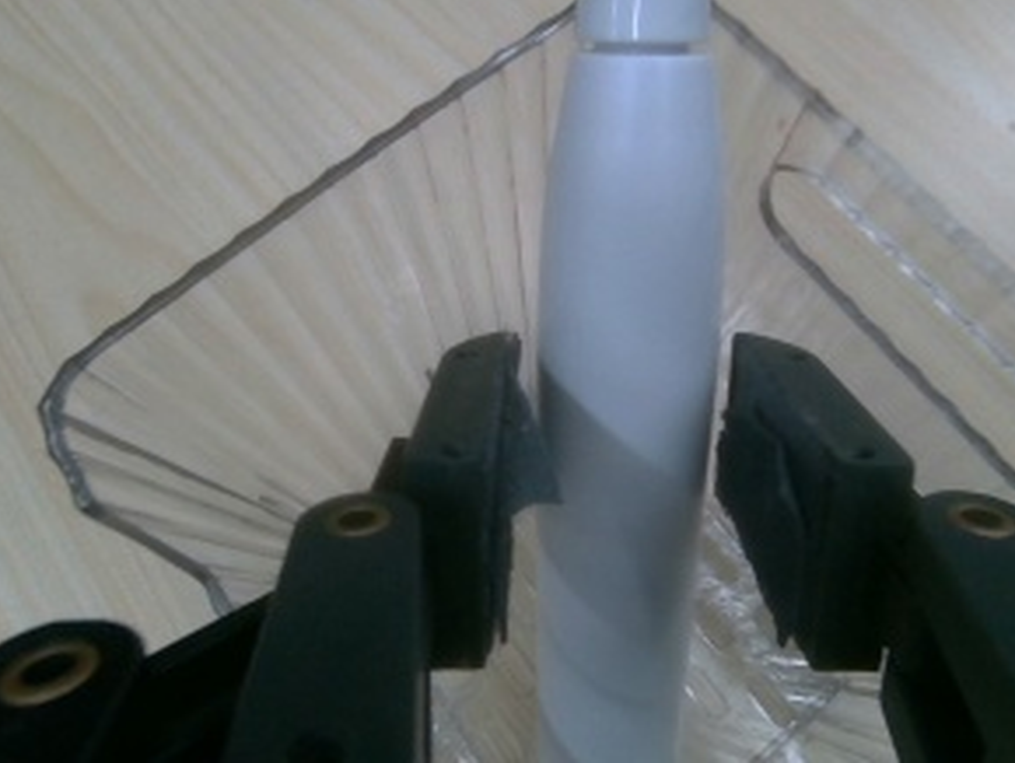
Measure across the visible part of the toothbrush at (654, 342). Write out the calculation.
Real size ≈ 2.1 cm
Opposite edges: (539, 339), (717, 345)
Size in pixels = √((717 − 539)² + (345 − 339)²) = 178 px
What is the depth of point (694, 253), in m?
0.082
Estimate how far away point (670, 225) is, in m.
0.080
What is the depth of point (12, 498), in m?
0.181
